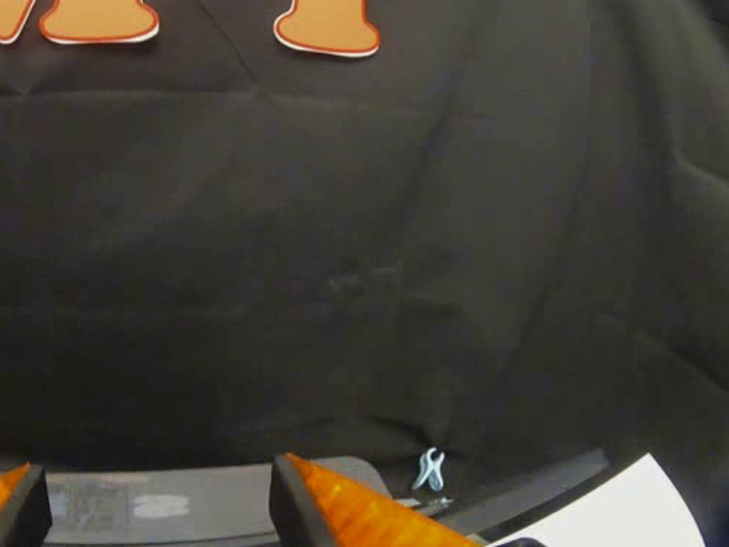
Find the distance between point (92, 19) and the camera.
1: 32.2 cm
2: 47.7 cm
2
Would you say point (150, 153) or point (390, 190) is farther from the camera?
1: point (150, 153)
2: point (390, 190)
2
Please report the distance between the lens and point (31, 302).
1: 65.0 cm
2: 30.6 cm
1
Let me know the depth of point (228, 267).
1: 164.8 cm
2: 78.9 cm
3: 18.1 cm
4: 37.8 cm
2
